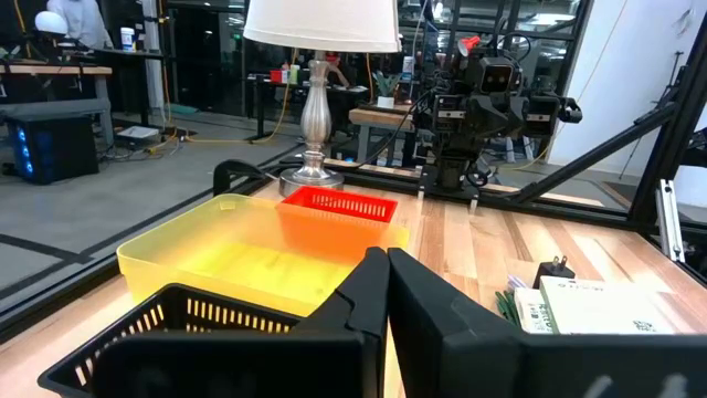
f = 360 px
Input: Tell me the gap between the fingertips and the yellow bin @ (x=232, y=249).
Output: 40.5 cm.
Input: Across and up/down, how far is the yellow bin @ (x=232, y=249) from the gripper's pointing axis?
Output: Left 17.5 cm / down 16.4 cm.
